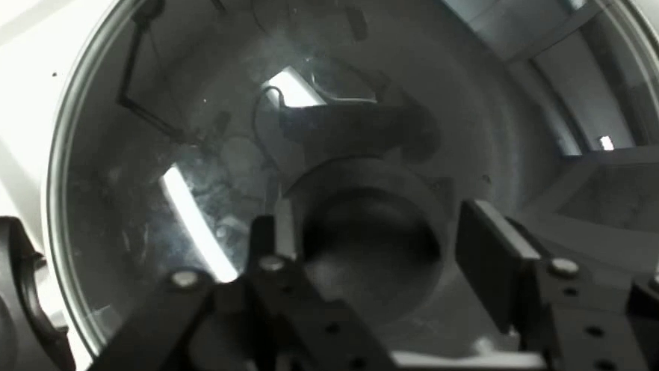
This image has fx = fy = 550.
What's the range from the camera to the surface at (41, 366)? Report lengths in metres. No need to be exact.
0.26 metres
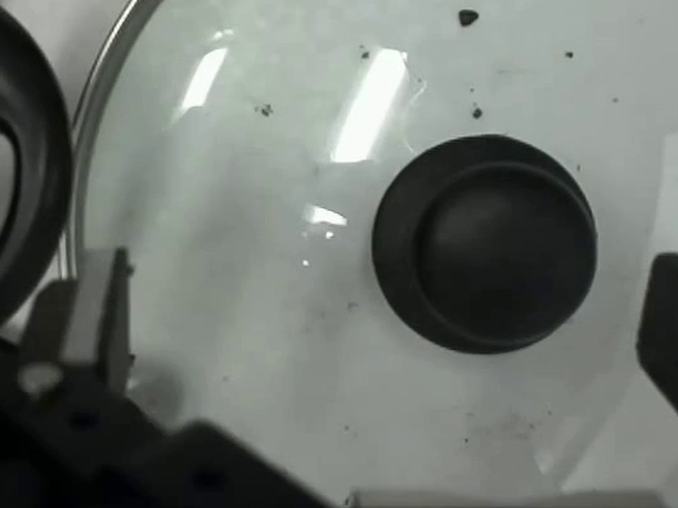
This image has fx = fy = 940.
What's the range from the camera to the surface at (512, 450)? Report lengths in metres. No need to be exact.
0.31 metres
